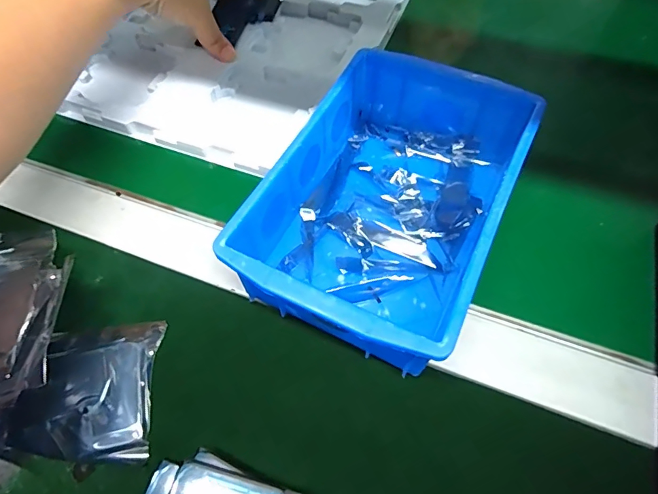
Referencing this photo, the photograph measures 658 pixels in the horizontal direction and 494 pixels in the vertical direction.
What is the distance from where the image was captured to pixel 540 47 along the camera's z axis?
1.342ft

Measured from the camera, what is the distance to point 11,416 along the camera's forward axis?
24.5 cm

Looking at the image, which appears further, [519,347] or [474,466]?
[519,347]

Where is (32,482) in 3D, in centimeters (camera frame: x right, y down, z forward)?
(-16.4, 13.0, 23.3)

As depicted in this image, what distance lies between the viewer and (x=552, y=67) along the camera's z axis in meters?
0.40

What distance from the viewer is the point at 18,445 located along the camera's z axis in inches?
9.37

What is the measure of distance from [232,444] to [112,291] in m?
0.13

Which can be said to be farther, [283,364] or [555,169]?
[555,169]

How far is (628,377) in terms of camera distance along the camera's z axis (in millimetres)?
257

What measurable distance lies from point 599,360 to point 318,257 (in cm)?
17.8

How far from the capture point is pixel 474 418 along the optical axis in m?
0.25

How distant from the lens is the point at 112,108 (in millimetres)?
370

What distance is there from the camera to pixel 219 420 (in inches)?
9.64

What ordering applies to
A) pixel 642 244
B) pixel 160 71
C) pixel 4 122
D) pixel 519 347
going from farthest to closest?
1. pixel 160 71
2. pixel 642 244
3. pixel 519 347
4. pixel 4 122

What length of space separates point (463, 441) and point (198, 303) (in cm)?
18.0

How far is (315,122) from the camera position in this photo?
280 millimetres

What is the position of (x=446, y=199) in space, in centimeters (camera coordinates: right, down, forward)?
(8.2, -3.4, 31.0)

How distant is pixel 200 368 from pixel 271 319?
0.05 m

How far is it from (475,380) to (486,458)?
0.04 metres

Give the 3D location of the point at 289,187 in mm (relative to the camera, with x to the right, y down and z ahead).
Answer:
(-26, -39, 284)

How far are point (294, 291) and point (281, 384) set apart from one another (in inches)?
2.72

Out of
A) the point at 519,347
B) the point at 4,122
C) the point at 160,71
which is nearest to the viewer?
the point at 4,122

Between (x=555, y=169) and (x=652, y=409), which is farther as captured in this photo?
(x=555, y=169)
